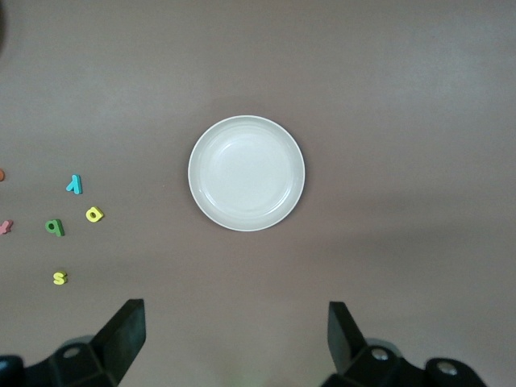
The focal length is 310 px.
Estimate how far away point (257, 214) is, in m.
0.562
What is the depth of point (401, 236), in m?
0.573
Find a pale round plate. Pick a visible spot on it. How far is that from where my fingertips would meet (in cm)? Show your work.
Where the fingertips would meet: at (239, 308), depth ≈ 16.4 cm
Pale round plate: at (246, 167), depth ≈ 55.0 cm
Forward = object depth - fingertip depth = 55.0 - 16.4 = 38.6 cm
Right of the fingertips ≈ -1.3 cm
Down from the fingertips ≈ -10.8 cm
Total distance = √(forward² + right² + down²) = √(38.6² + (-1.3)² + (-10.8)²) = 40.1 cm
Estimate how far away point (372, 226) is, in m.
0.571
